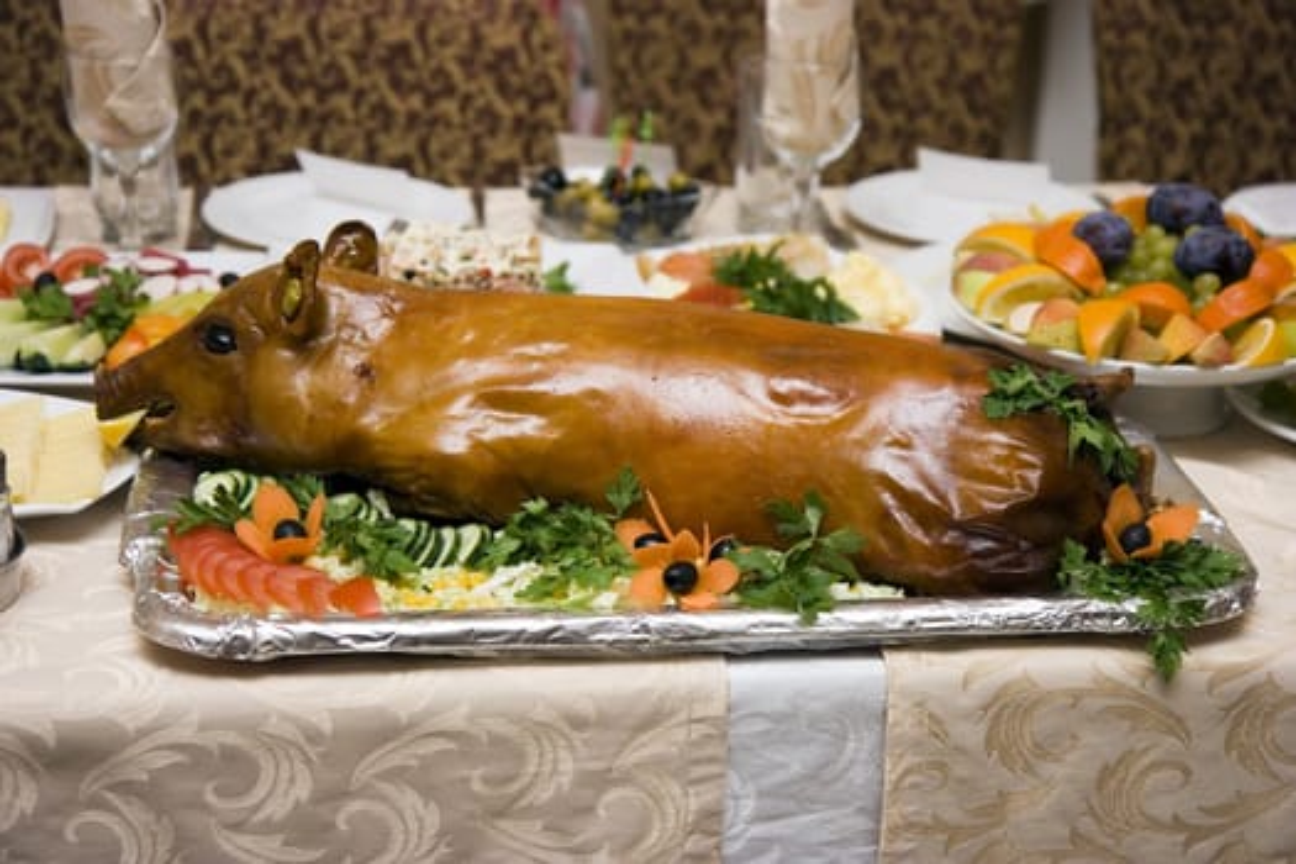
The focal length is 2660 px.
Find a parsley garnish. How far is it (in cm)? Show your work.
Pixel: (1156, 588)
Edge pixels: (1057, 576), (1235, 578)
Apparent span = √((1235 - 1057)² + (578 - 576)²) = 178 px
Real span ≈ 10.8 cm
Distance from the camera = focal length · real span / apparent span = 2660 · 10.8 / 178 = 161.4 cm
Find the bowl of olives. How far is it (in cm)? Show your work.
Pixel: (615, 206)
Edge pixels: (527, 193), (697, 211)
Apparent span = √((697 - 527)² + (211 - 193)²) = 171 px
Real span ≈ 14.4 cm
Distance from the camera = focal length · real span / apparent span = 2660 · 14.4 / 171 = 224.0 cm
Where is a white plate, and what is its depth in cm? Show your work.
Pixel: (625, 270)
Edge pixels: (541, 255), (936, 294)
Apparent span = √((936 - 541)² + (294 - 255)²) = 397 px
Real span ≈ 31.7 cm
Distance from the camera = focal length · real span / apparent span = 2660 · 31.7 / 397 = 212.4 cm
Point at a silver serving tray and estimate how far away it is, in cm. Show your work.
Pixel: (615, 630)
Edge pixels: (141, 601), (1237, 610)
Apparent span = √((1237 - 141)² + (610 - 601)²) = 1096 px
Real span ≈ 65.0 cm
Distance from the camera = focal length · real span / apparent span = 2660 · 65.0 / 1096 = 157.8 cm
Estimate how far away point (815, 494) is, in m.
1.638
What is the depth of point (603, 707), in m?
1.576
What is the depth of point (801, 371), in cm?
166.8
